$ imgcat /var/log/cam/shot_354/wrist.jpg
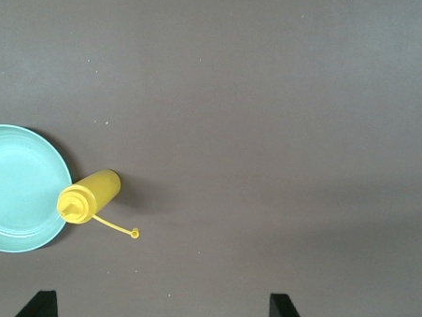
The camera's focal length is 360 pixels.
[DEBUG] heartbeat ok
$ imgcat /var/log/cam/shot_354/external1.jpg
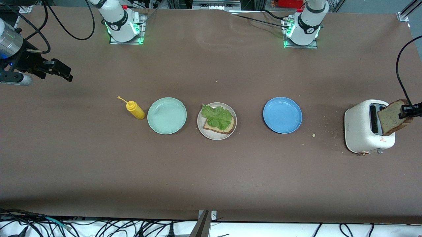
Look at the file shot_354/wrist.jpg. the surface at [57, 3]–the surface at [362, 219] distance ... 564 mm
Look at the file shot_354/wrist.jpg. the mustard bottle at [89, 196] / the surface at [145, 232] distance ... 170 mm
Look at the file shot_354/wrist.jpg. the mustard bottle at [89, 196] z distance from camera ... 417 mm
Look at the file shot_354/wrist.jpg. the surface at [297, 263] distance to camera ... 580 mm
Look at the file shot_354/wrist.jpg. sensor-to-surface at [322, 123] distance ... 552 mm
